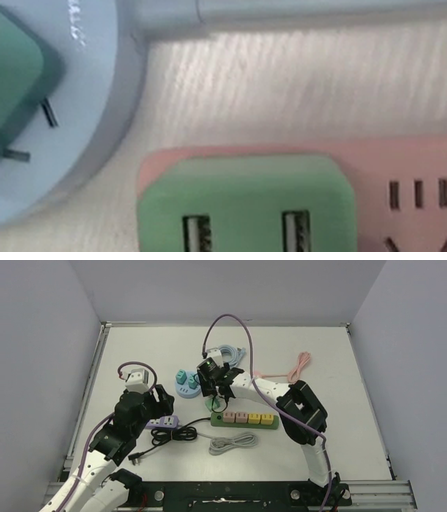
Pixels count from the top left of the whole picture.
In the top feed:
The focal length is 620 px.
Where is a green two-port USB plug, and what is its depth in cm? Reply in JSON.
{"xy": [249, 234], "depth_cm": 11.2}
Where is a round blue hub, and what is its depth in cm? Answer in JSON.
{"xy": [84, 24], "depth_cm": 14.8}
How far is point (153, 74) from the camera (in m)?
0.179
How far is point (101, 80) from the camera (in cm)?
15.0
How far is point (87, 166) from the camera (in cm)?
16.3
